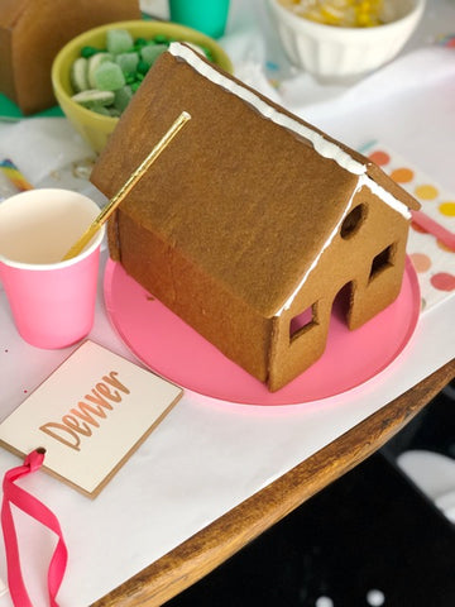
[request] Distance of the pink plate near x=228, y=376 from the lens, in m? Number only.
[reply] 0.817
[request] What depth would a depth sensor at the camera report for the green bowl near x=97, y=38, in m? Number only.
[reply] 1.040
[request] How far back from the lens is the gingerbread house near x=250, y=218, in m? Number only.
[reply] 0.759
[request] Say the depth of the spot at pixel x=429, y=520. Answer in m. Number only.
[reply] 0.891
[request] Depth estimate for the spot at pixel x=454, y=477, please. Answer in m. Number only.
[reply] 0.915
